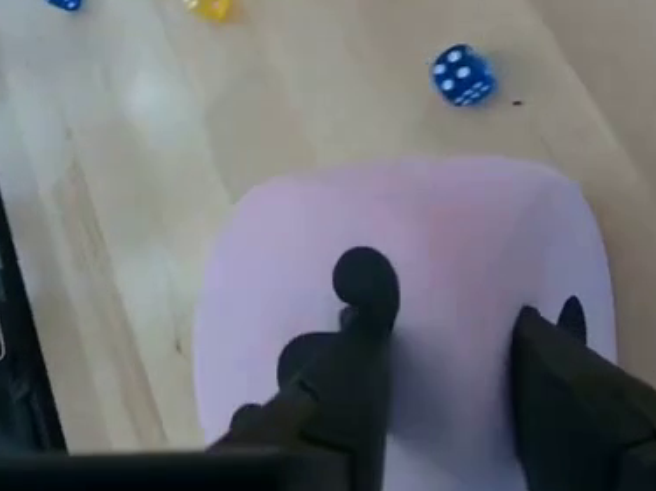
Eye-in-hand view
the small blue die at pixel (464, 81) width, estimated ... 1.5 cm
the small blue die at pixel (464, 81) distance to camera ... 16.2 cm
